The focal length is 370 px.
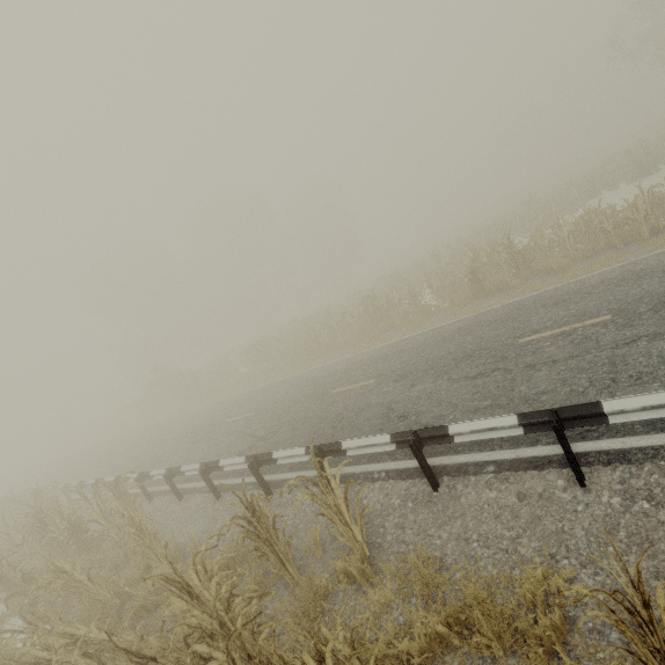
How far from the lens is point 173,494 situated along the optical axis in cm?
1140

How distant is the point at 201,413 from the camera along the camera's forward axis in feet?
67.0

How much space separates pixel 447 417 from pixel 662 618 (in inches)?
195

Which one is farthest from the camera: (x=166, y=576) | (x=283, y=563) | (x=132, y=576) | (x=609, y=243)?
(x=609, y=243)

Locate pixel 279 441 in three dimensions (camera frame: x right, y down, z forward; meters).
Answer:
(-1.42, 2.97, 10.30)

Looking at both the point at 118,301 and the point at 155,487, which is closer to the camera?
the point at 155,487

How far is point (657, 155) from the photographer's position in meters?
20.8

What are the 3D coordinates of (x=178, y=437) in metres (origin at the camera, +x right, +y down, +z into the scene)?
(-6.95, 4.74, 17.33)

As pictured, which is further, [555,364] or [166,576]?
[555,364]

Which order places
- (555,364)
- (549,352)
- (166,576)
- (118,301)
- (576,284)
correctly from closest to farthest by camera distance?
(166,576)
(555,364)
(549,352)
(576,284)
(118,301)

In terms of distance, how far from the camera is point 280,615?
5073 millimetres

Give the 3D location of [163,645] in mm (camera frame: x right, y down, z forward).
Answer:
(-2452, 4570, 5669)

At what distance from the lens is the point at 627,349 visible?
5860 mm

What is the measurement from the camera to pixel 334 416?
9.86 m

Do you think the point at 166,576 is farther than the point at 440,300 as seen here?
No

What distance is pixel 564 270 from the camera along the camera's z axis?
39.1 ft

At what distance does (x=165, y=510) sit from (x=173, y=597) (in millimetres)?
7351

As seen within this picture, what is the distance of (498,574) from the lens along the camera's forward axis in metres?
3.98

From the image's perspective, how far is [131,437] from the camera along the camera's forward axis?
25.1 meters

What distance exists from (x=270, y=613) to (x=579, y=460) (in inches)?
180

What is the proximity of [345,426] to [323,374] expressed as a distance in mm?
5635
